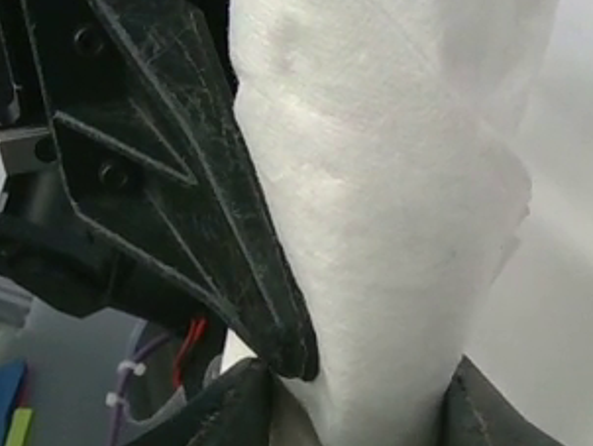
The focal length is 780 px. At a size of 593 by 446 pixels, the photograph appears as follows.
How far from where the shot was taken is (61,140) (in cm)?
16.9

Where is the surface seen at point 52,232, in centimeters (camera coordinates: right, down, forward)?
(-12.8, 0.6, 42.7)

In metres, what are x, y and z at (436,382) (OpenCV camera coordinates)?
(0.023, 0.026, 0.122)

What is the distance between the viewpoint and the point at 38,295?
0.453m

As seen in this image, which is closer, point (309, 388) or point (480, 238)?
point (480, 238)

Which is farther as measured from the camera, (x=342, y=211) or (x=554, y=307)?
(x=554, y=307)

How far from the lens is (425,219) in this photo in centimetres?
10.4

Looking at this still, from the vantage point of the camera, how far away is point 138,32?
0.132m

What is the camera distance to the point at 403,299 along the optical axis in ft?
0.365

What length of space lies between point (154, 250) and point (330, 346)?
53mm

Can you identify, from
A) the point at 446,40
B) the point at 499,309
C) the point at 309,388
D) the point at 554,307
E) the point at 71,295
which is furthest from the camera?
the point at 71,295

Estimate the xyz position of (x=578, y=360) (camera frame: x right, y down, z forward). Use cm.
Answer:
(10.5, 5.1, 27.8)

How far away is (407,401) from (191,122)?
2.25 inches

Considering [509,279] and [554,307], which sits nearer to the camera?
[554,307]

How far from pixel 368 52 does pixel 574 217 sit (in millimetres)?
236

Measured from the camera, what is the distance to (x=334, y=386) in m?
0.123

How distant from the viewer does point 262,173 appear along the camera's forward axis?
12.0 centimetres

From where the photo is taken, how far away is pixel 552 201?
32.1 cm

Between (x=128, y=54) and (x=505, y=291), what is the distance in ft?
0.750

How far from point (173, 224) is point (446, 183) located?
2.85 inches

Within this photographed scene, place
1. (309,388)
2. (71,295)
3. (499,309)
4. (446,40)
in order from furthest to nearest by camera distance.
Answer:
(71,295) → (499,309) → (309,388) → (446,40)

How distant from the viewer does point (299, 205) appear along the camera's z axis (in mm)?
113
